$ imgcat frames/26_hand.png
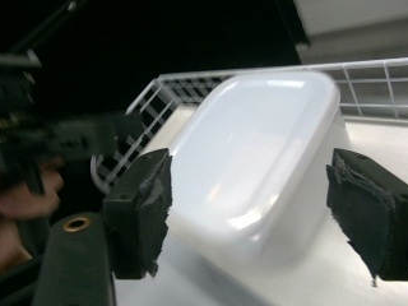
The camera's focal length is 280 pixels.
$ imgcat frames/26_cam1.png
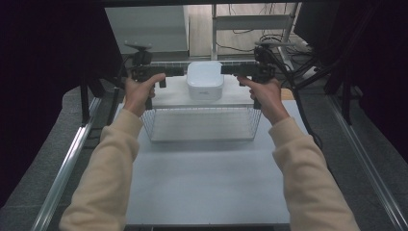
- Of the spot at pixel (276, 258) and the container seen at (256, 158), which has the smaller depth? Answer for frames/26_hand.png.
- the container seen at (256, 158)
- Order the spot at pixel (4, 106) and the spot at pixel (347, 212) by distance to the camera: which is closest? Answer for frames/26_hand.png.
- the spot at pixel (347, 212)
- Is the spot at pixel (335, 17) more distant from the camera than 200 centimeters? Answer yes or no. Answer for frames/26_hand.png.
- no
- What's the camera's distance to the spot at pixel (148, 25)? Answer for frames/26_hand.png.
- 91.8 centimeters
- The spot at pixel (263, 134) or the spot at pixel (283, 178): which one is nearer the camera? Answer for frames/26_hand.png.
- the spot at pixel (283, 178)
